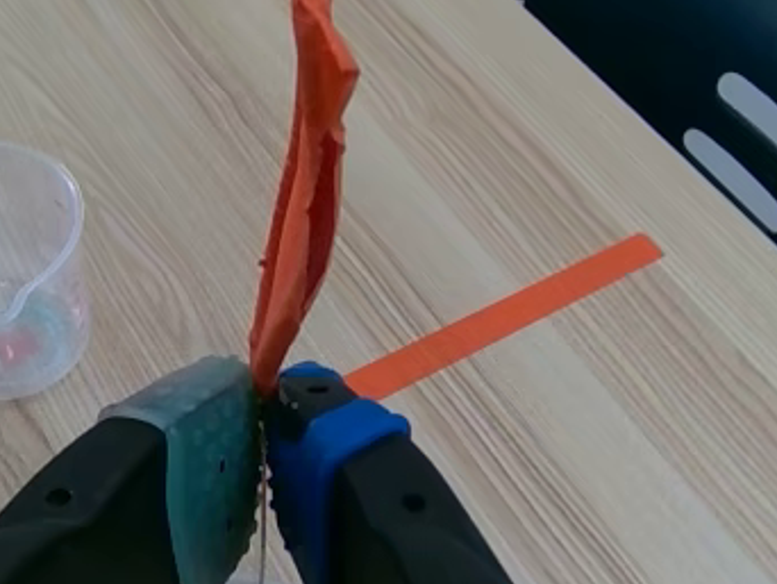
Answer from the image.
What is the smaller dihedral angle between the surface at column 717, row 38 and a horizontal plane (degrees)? 84
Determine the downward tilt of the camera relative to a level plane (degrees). 52
